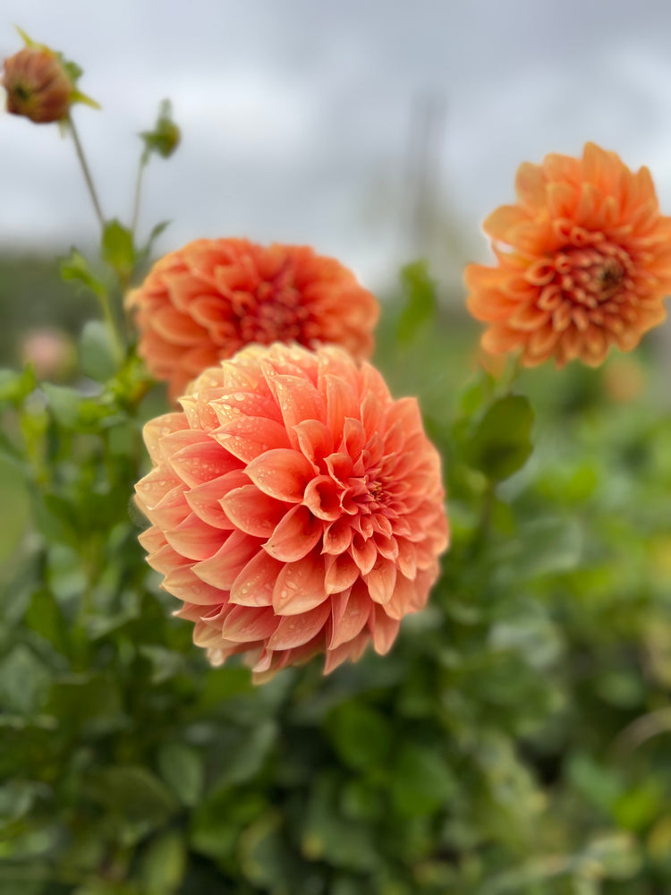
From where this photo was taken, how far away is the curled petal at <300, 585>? Around 395 mm
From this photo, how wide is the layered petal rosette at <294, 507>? Around 120 mm
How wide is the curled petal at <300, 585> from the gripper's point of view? Around 20 mm
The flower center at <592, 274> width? Around 35 mm
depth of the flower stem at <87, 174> Around 492 mm
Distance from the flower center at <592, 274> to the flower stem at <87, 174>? Around 242 mm
